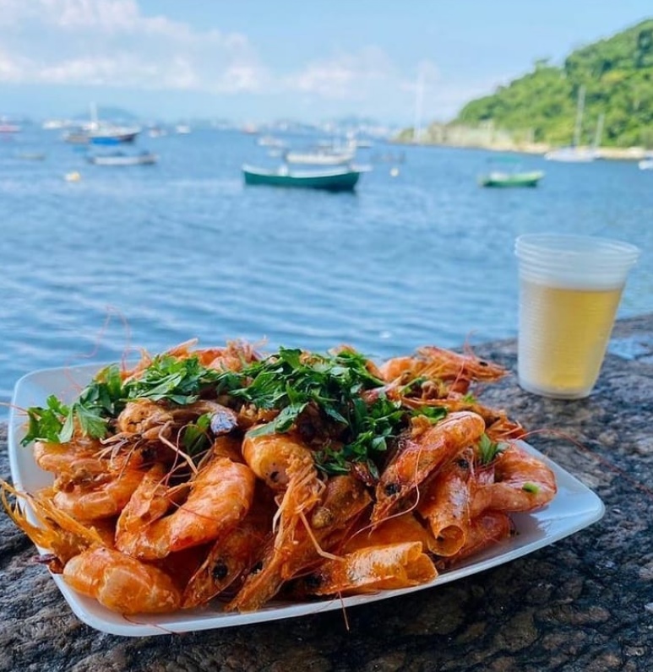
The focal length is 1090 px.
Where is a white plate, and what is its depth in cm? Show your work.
Pixel: (528, 528)
Edges: (17, 486), (595, 520)
Size in pixels = √((595 − 17)² + (520 − 486)²) = 579 px
Actual size ≈ 25.9 cm
Distance = focal length × actual size ÷ size in pixels = 1090 × 25.9 ÷ 579 = 48.8 cm
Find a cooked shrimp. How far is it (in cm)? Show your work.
Pixel: (305, 542)
Edges: (237, 608), (362, 485)
Size in pixels = √((362 − 237)² + (608 − 485)²) = 175 px
Actual size ≈ 7.3 cm
Distance = focal length × actual size ÷ size in pixels = 1090 × 7.3 ÷ 175 = 45.5 cm
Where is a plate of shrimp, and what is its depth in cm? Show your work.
Pixel: (274, 485)
Edges: (0, 489), (583, 485)
Size in pixels = √((583 − 0)² + (489 − 485)²) = 583 px
Actual size ≈ 25.6 cm
Distance = focal length × actual size ÷ size in pixels = 1090 × 25.6 ÷ 583 = 47.9 cm
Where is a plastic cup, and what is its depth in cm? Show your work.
Pixel: (567, 310)
Edges: (552, 396), (580, 235)
Size in pixels = √((580 − 552)² + (396 − 235)²) = 163 px
Actual size ≈ 10.1 cm
Distance = focal length × actual size ÷ size in pixels = 1090 × 10.1 ÷ 163 = 67.5 cm
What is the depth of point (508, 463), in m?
0.519
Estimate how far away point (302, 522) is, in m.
0.452
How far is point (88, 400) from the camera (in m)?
0.532
